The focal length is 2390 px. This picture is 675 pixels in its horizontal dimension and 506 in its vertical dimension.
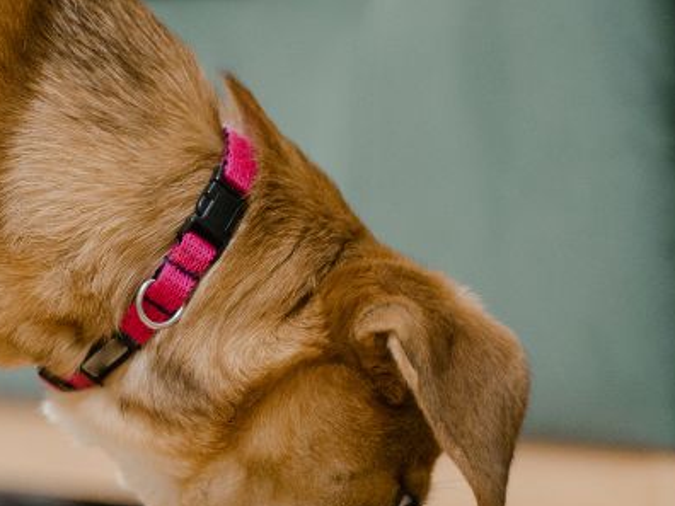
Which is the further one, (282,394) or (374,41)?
(374,41)

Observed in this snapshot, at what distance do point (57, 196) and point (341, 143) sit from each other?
0.87 m

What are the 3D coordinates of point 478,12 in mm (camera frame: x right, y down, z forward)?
(165, -283, 2848)

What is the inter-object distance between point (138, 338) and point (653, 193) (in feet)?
2.34

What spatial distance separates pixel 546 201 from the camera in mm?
2767

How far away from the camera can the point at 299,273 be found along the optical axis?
86.2 inches

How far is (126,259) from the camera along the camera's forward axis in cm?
219

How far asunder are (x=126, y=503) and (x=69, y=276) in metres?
2.16

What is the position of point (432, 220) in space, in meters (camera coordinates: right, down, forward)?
(0.11, -0.04, 2.89)

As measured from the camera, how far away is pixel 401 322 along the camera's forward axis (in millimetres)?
2055

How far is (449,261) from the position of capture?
2878 mm

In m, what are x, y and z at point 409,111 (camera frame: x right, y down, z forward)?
(0.09, -0.17, 2.92)

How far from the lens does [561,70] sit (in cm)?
275

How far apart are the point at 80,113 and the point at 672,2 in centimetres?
76

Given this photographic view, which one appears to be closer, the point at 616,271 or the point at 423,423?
the point at 423,423

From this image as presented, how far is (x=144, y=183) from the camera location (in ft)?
7.26

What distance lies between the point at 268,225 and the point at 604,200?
2.00 feet

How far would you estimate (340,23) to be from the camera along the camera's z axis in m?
3.03

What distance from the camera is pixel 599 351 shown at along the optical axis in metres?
2.71

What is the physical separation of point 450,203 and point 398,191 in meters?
0.09
